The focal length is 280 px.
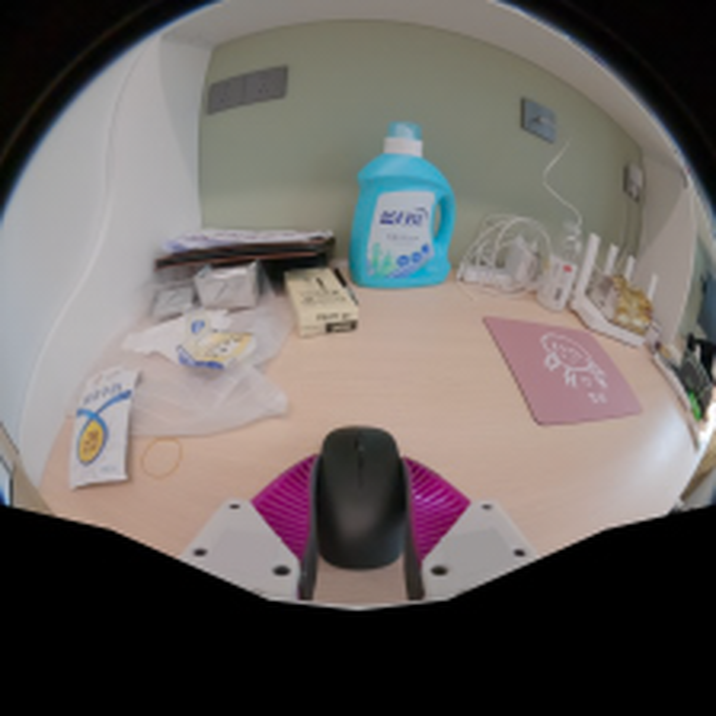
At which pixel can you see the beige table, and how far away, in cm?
(385, 369), 29.1 cm

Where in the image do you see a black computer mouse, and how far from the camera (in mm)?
(359,497), 118 mm

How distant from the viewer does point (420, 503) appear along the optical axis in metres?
0.103

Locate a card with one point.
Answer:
(107, 420)

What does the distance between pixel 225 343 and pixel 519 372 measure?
1.078 ft

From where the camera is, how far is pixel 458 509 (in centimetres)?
9.5

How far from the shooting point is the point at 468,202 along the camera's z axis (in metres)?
0.460

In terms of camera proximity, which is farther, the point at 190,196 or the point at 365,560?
the point at 190,196

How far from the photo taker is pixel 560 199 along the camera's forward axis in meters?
0.416

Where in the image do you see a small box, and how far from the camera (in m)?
(318, 302), 0.335 m

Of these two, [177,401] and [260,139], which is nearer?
[177,401]

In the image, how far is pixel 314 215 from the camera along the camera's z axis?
0.495m

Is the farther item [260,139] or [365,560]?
[260,139]

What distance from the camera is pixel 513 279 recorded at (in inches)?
18.92

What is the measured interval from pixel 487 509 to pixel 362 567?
6.8cm

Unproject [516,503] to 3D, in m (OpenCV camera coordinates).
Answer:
(0.124, 0.115, 0.171)

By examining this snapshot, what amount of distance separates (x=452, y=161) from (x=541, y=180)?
21.2 cm

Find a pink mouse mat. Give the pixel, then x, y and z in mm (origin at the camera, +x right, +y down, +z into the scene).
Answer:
[567, 362], at (298, 8, 316)

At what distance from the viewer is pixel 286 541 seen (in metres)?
0.077

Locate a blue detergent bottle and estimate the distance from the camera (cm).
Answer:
(401, 212), 36.8 cm

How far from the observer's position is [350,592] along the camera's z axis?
4.87 inches

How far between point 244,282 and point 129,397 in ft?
0.688

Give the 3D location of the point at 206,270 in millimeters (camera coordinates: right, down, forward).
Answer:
(-220, -126, 348)
